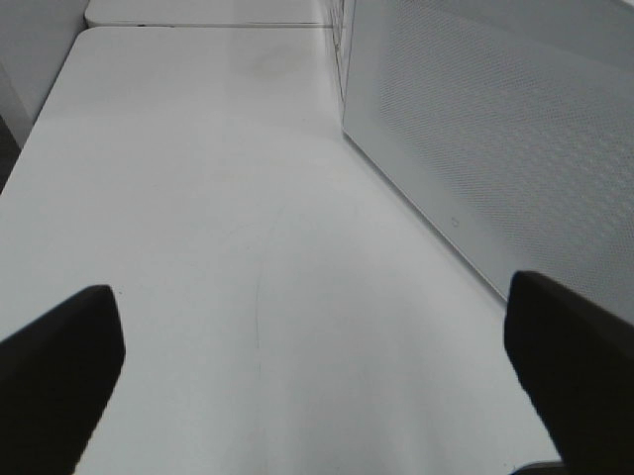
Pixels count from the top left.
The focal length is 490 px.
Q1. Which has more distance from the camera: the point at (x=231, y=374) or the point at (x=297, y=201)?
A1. Of the point at (x=297, y=201) and the point at (x=231, y=374), the one with the larger depth is the point at (x=297, y=201).

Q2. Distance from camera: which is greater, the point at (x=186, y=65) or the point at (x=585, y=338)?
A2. For the point at (x=186, y=65) versus the point at (x=585, y=338), the deeper object is the point at (x=186, y=65).

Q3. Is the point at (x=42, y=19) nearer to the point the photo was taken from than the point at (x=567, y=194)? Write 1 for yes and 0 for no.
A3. 0

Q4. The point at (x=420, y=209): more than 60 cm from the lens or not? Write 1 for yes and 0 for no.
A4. 0

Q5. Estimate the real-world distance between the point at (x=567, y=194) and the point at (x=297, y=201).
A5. The point at (x=297, y=201) lies at a distance from the point at (x=567, y=194) of about 25.1 cm.

